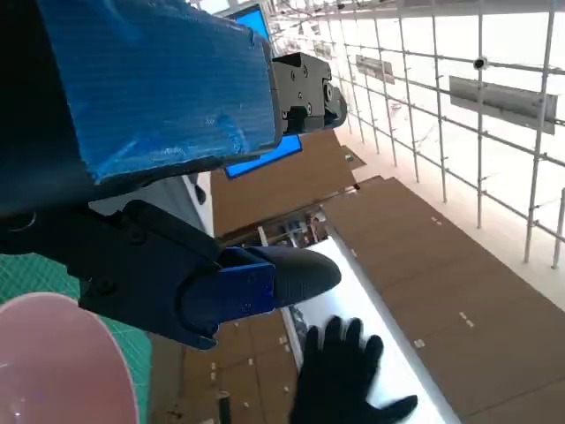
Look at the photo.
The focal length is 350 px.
(1) Is the bowl near x=52, y=353 nearer to the point the photo was taken from than the point at x=483, y=160?
Solution: yep
(2) i need the depth for the point at x=376, y=296
Roughly is fine.
Solution: 2.6 m
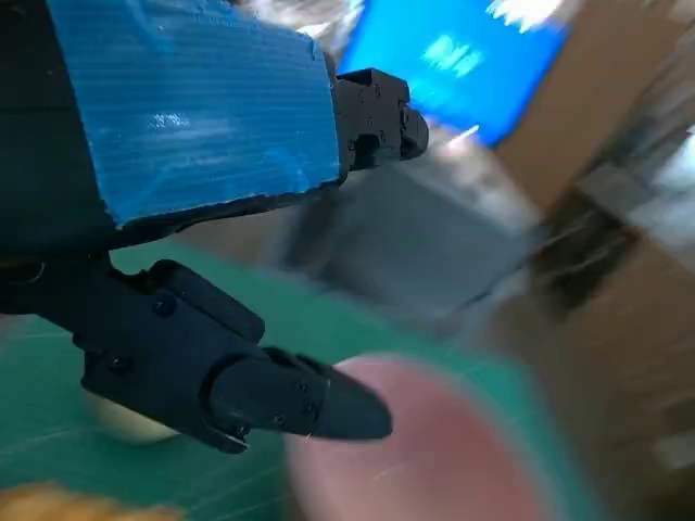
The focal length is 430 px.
(3) Is the blurred bowl near x=434, y=457 nearer to the point the photo was taken from than the point at x=677, y=332?
Solution: yep
(4) i need the depth for the point at x=643, y=428
Roughly is fine.
Solution: 1.8 m
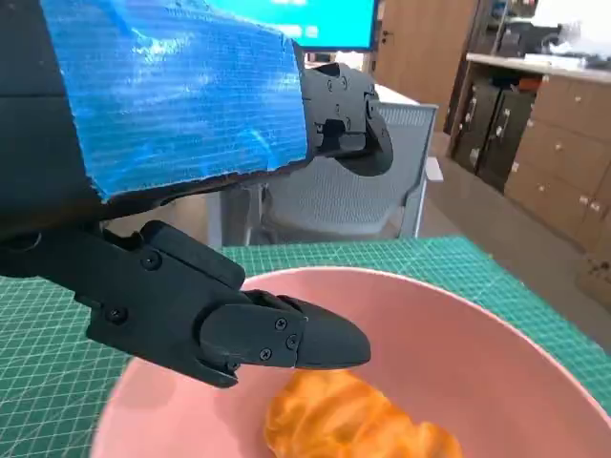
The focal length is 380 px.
(5) Is the point at x=375, y=206 nearer to the point the photo was taken from than the bread near x=353, y=424?
Solution: nope
(6) i need the depth for the point at x=515, y=295
Roughly is fine.
Solution: 0.4 m
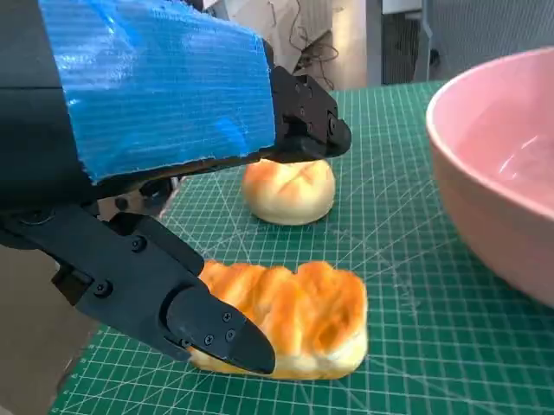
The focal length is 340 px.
(7) Is the oblong bread near x=291, y=315 nearer to the point the photo was taken from than the point at x=353, y=16?
Solution: yep
(8) i need the depth for the point at x=227, y=230
Roughly is fine.
Solution: 0.3 m
